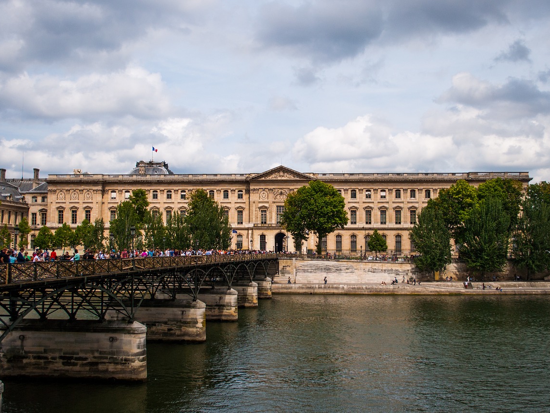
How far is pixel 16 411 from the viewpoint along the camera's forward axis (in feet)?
77.5

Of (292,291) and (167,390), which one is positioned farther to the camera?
(292,291)

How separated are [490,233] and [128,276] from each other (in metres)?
59.3

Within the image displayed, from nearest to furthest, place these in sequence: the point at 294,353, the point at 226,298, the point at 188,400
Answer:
the point at 188,400 → the point at 294,353 → the point at 226,298

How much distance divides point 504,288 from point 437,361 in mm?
43584

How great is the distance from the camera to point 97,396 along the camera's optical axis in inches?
1002

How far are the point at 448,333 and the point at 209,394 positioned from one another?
23.1 meters

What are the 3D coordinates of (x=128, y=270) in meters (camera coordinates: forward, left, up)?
(29.63, 7.70, -3.40)

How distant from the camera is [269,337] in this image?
40224 millimetres

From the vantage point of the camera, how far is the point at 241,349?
1429 inches

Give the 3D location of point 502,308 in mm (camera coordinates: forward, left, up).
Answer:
(56722, -23137, -10376)

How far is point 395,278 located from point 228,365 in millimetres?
49804

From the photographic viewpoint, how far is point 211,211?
79100 mm

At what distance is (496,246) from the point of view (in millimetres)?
76676

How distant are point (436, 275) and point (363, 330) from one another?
128 feet

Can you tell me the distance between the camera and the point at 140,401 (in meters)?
25.3

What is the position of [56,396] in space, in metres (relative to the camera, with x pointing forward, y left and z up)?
(25.42, 9.89, -8.57)

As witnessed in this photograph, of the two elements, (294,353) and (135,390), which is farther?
(294,353)

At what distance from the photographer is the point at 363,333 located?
42273 mm

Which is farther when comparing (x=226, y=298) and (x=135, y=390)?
(x=226, y=298)

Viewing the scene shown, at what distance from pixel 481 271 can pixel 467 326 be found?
36.3 m

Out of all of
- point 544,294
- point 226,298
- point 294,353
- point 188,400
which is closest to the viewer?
point 188,400

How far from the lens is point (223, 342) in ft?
125
